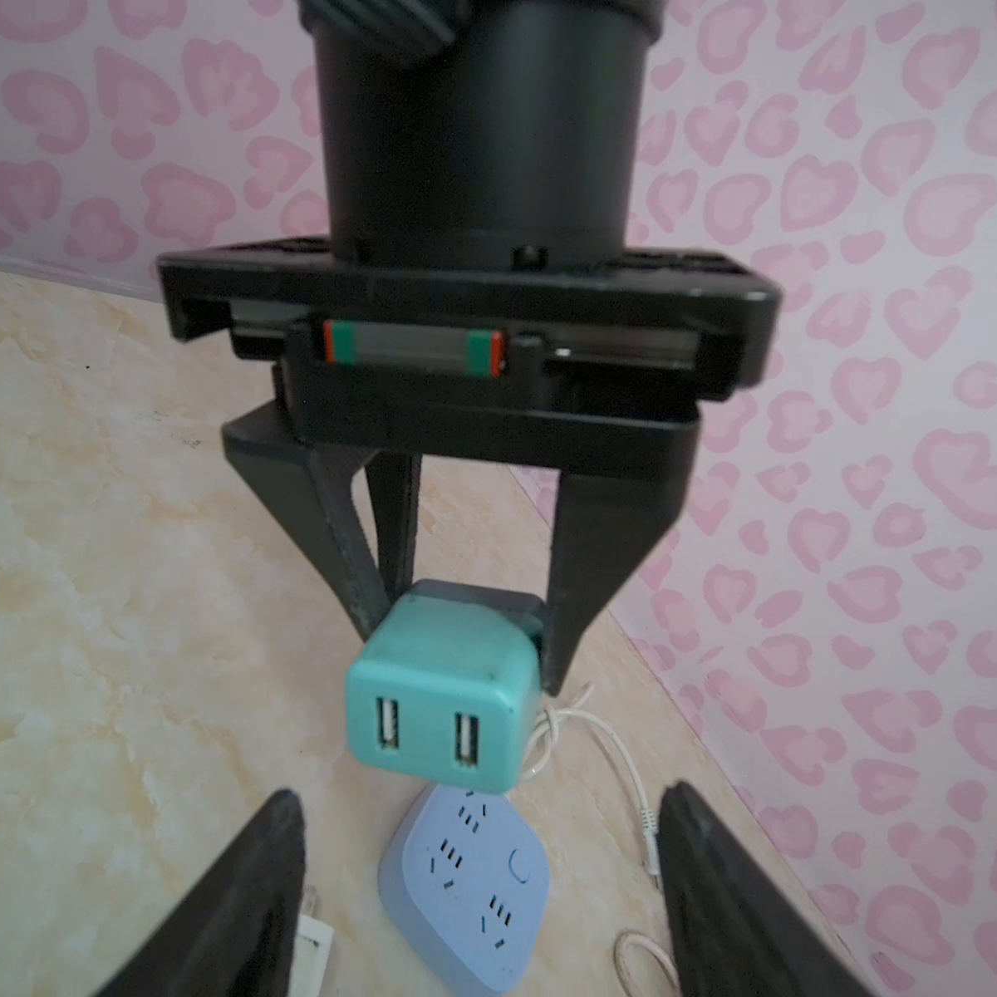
what sideways move puts the gripper in line with the teal plastic cube plug? Tell me briefly.
Taken left-right from the claw, the teal plastic cube plug is located 1.0 centimetres left.
From the camera, how far is the teal plastic cube plug? Tell me briefly.
The teal plastic cube plug lies at roughly 12.3 centimetres from the camera.
